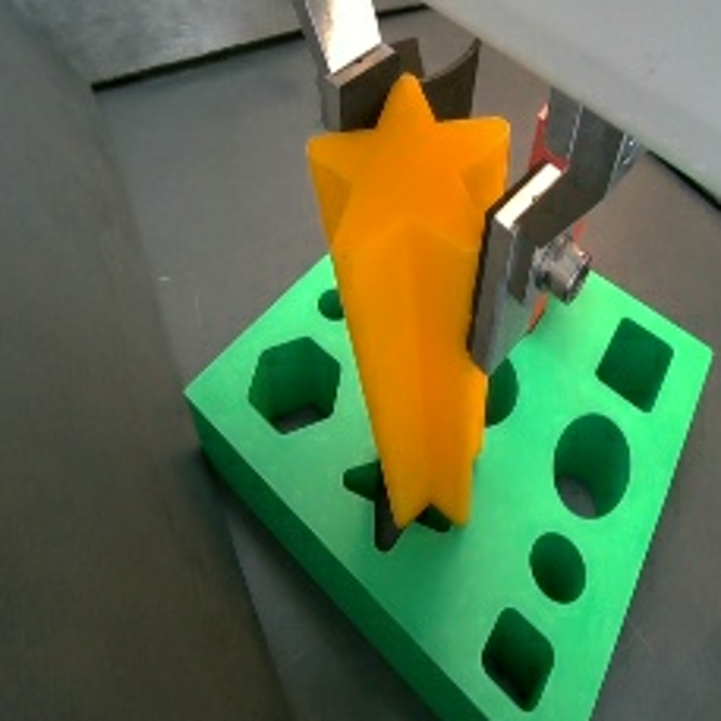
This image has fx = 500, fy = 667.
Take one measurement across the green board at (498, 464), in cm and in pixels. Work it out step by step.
True size ≈ 23.8 cm
Opposite edges: (343, 606), (660, 318)
Apparent size = √((660 − 343)² + (606 − 318)²) = 428 px
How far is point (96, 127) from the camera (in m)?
0.453
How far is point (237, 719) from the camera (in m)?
0.214
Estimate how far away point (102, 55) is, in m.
0.507
